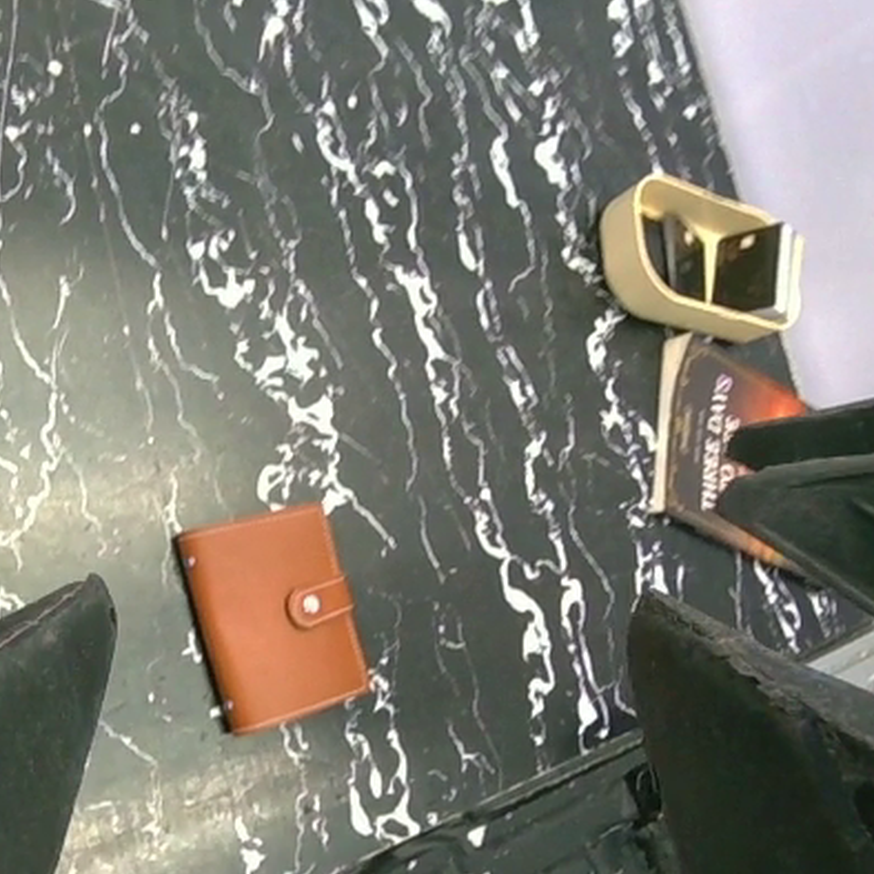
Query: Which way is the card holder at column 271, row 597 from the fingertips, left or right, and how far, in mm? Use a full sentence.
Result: For the fingers to line up with the card holder at column 271, row 597, the hand should shift 52 mm left.
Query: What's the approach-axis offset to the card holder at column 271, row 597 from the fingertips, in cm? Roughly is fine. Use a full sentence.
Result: In the gripper's forward direction, the gap from the tips to the card holder at column 271, row 597 measures 16 cm.
